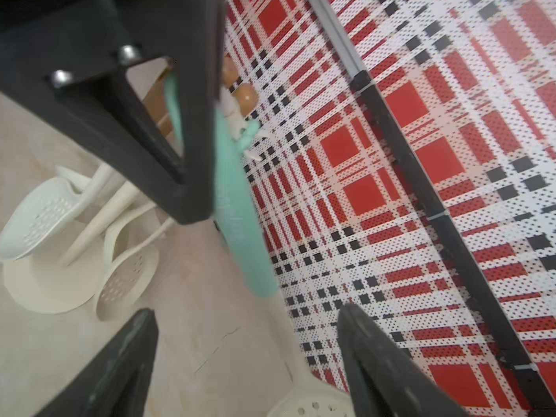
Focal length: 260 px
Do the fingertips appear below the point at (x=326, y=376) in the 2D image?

No

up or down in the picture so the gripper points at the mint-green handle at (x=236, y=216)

Up

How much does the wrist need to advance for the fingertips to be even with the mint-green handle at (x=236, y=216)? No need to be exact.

0.03m

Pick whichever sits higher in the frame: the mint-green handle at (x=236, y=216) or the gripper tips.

The mint-green handle at (x=236, y=216)

